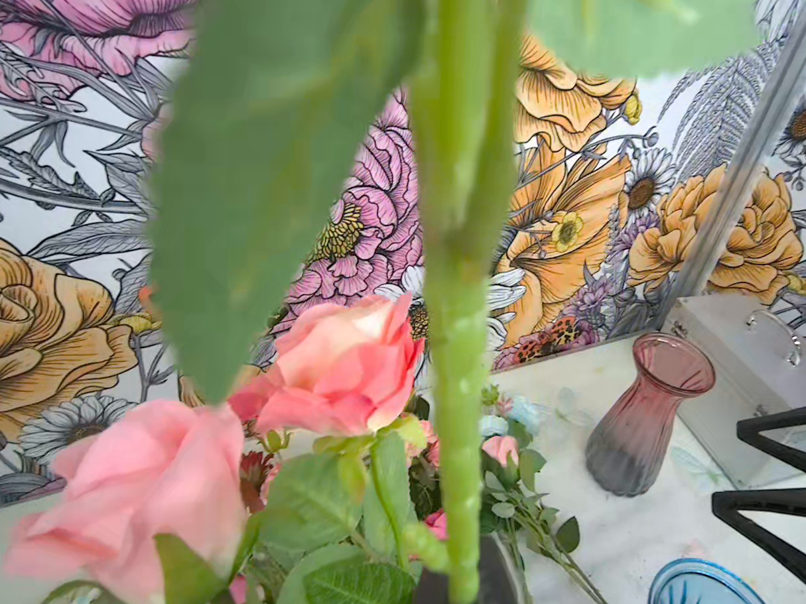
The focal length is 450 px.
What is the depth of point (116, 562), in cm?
12.1
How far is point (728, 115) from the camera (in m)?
0.726
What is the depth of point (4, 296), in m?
0.427
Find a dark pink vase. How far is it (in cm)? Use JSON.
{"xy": [629, 441], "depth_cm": 59.6}
